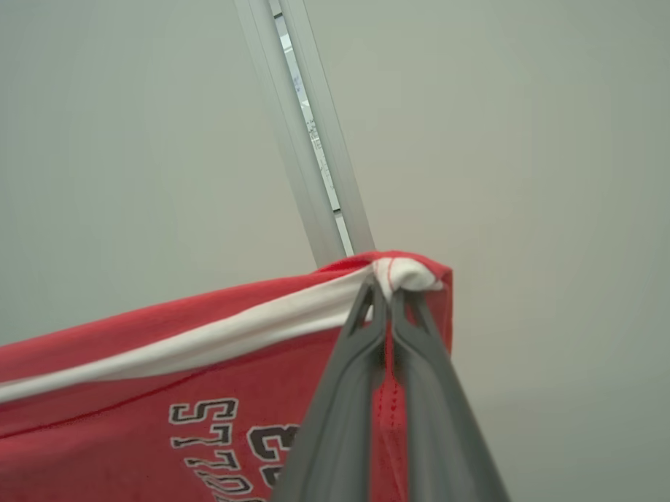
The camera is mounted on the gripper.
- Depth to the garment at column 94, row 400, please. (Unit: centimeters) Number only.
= 16.6
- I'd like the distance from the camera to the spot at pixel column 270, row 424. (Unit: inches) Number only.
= 6.0
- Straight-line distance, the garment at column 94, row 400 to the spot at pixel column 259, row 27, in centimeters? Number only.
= 44.5
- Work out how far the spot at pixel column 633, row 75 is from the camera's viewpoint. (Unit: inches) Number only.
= 12.6
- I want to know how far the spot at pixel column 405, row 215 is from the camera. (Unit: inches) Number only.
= 16.7
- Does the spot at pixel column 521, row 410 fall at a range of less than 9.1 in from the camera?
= no
